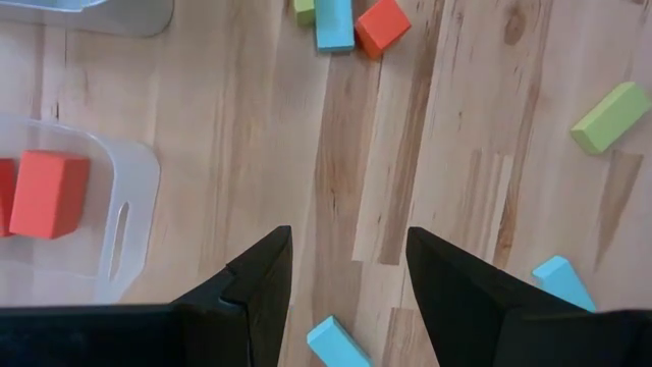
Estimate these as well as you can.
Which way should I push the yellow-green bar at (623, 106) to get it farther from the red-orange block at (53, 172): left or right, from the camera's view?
right
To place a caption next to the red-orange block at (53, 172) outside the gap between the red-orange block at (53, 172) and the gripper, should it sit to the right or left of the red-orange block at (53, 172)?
left
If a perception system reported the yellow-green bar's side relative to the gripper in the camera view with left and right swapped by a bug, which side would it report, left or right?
left
